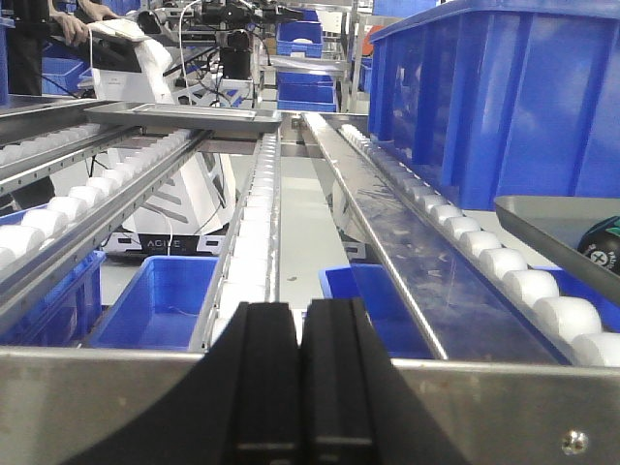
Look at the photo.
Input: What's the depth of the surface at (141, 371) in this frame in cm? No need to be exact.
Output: 14 cm
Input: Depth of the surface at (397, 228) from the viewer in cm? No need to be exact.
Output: 34 cm
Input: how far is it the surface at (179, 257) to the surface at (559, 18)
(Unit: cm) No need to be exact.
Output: 110 cm
